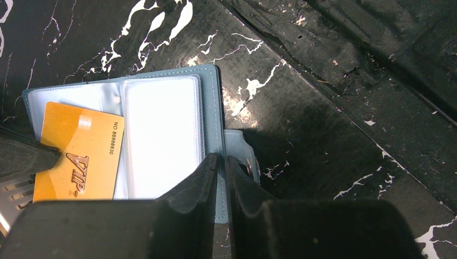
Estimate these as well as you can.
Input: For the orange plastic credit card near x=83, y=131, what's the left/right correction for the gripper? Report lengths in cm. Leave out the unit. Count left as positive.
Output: 9.7
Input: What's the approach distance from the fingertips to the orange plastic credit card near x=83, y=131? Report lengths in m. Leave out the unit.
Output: 0.022
